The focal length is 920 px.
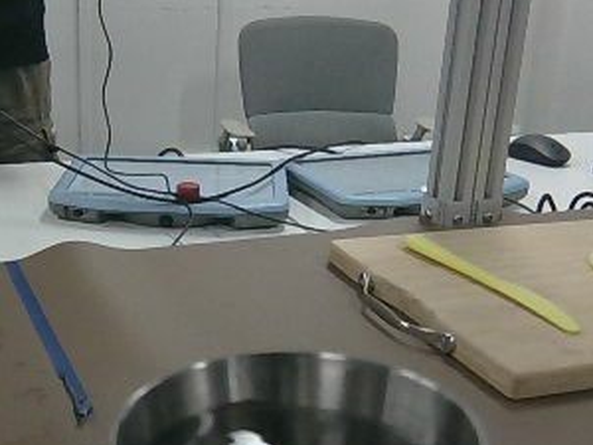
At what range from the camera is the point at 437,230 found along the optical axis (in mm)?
803

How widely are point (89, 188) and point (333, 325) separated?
60.9 centimetres

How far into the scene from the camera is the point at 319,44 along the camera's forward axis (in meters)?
2.422

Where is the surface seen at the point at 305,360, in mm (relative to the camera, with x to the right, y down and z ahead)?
(2, 35, 234)

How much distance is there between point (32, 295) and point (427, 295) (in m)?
0.269

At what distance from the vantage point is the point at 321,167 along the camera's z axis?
131.6cm

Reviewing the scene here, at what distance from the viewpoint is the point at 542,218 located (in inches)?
33.32

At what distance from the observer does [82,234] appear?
3.467 feet

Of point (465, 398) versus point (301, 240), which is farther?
point (301, 240)

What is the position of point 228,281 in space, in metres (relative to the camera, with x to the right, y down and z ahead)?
(-0.050, 0.043, 0.670)

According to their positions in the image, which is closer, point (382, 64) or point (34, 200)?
point (34, 200)

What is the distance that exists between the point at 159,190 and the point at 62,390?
643mm

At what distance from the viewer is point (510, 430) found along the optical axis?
0.497 m

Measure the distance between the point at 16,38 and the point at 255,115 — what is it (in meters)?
0.946

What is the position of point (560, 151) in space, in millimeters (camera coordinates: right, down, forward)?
(428, -115, 1547)

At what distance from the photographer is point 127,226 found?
3.598 feet

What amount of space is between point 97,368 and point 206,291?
13.9 cm

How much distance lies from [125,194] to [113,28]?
62.59 inches

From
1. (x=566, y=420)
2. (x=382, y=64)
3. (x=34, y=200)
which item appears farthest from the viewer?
(x=382, y=64)

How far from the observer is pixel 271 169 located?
1.277 meters

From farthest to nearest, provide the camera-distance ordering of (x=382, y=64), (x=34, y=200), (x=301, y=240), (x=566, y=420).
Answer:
(x=382, y=64) → (x=34, y=200) → (x=301, y=240) → (x=566, y=420)

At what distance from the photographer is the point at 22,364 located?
0.526m

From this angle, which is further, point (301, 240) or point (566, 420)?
point (301, 240)
